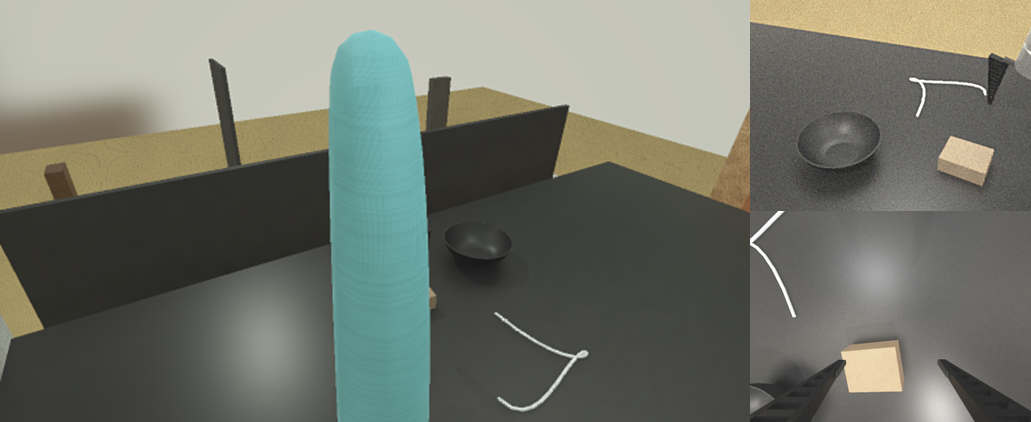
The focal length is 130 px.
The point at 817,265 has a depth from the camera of 23.0 cm.
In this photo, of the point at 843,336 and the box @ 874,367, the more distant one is the point at 843,336.
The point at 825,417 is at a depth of 26.9 cm.
